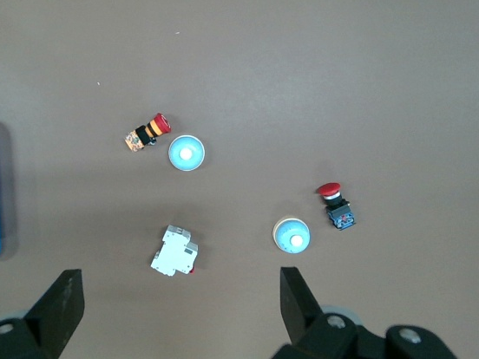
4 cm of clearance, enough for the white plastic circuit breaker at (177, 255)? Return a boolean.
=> false
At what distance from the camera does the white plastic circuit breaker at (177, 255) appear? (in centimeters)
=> 59
